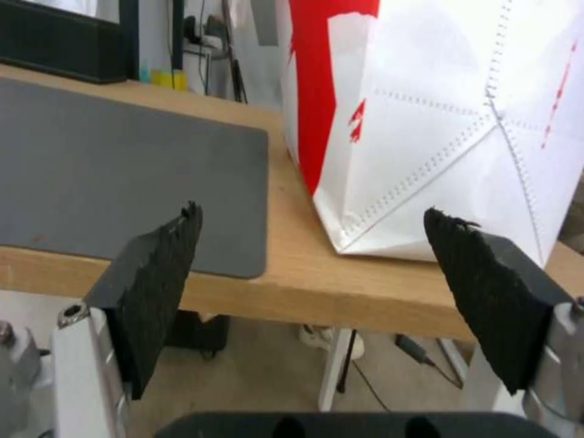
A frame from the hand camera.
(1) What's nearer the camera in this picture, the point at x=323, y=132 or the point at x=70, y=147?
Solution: the point at x=323, y=132
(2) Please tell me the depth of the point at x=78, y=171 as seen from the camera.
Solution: about 26.8 cm
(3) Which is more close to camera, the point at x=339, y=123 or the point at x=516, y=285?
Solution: the point at x=516, y=285
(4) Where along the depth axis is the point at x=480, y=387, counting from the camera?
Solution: about 35.4 cm
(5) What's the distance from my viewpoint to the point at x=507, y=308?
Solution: about 8.9 cm
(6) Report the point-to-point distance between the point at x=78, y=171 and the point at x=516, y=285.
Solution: about 32.0 cm
